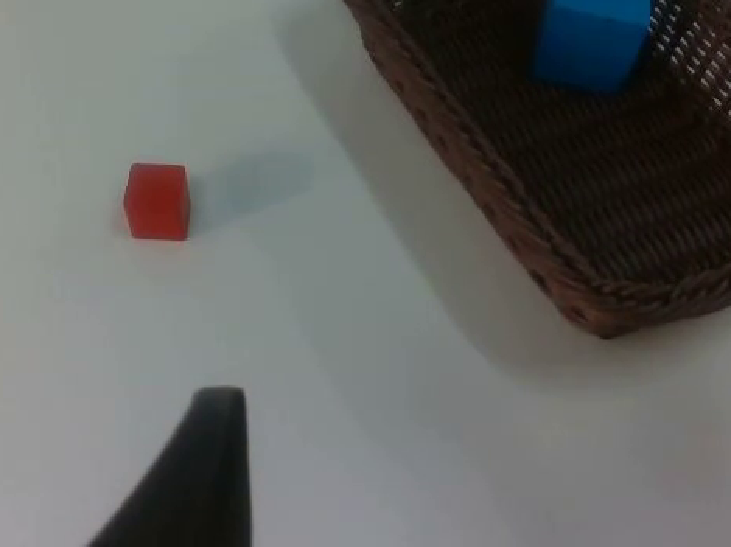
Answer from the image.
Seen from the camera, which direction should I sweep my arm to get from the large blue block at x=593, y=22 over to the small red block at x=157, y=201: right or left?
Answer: left
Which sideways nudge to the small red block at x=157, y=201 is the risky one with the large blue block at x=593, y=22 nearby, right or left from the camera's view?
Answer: right
